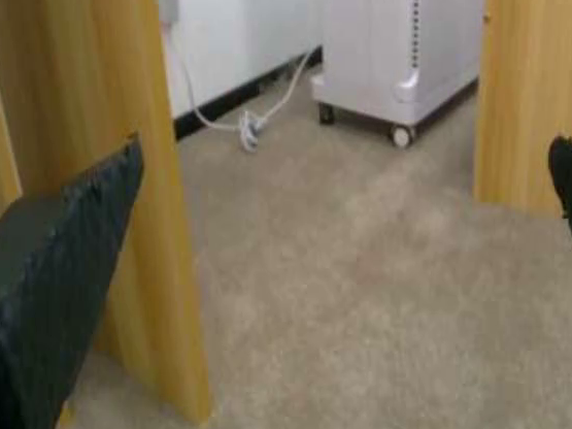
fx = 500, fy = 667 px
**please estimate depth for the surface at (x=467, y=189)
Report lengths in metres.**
Roughly 1.06 meters

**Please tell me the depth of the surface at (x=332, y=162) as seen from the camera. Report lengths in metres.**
Roughly 1.22 meters

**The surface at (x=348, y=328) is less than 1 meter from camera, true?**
Yes

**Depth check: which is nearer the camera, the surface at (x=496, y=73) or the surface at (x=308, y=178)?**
The surface at (x=496, y=73)

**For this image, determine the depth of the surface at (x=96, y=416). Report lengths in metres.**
Roughly 0.71 meters

